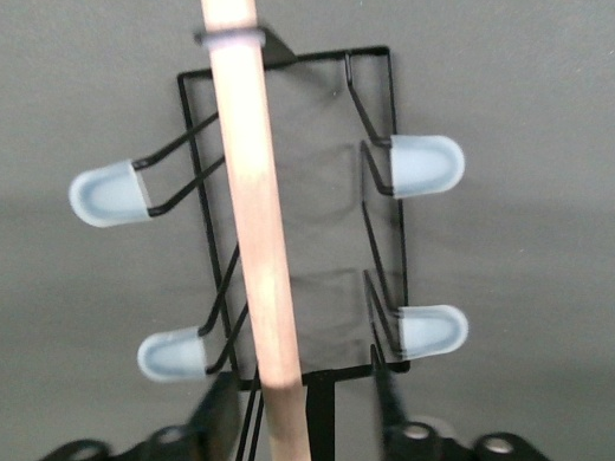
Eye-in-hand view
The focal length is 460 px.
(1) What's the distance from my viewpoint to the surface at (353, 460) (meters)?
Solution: It's about 0.37 meters away.
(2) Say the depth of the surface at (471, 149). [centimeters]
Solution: Roughly 30 centimeters from the viewpoint.
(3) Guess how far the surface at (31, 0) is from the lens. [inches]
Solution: Roughly 11 inches from the viewpoint.
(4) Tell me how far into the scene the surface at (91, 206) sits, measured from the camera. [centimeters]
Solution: The surface at (91, 206) sits about 17 centimeters away.
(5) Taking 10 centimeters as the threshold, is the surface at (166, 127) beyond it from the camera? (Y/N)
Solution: Y
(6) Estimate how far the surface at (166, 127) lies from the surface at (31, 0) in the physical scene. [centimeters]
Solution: About 10 centimeters.
